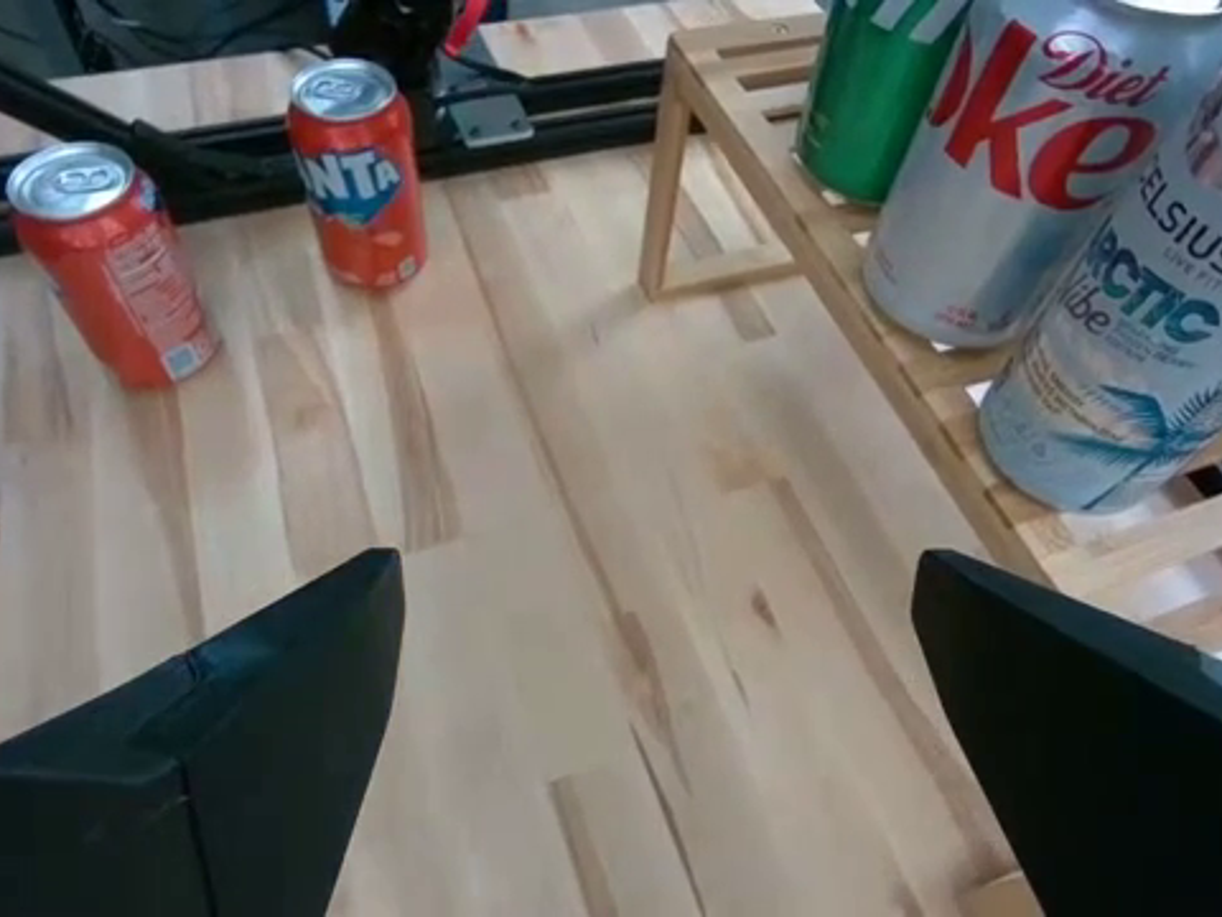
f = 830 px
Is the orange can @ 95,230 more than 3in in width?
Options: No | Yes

No

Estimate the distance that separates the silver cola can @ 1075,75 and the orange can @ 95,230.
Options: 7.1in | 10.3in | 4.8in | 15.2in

15.2in

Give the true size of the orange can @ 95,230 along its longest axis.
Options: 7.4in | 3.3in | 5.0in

5.0in

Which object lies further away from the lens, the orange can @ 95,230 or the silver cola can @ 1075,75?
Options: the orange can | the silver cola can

the orange can

